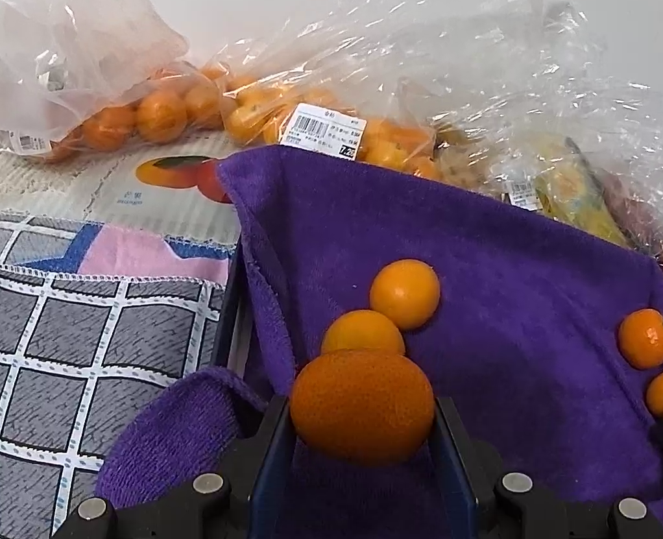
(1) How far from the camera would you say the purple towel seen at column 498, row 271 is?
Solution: 9.6 inches.
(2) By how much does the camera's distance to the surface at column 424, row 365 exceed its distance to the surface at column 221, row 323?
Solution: 1.7 inches.
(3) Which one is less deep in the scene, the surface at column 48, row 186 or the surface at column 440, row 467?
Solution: The surface at column 440, row 467.
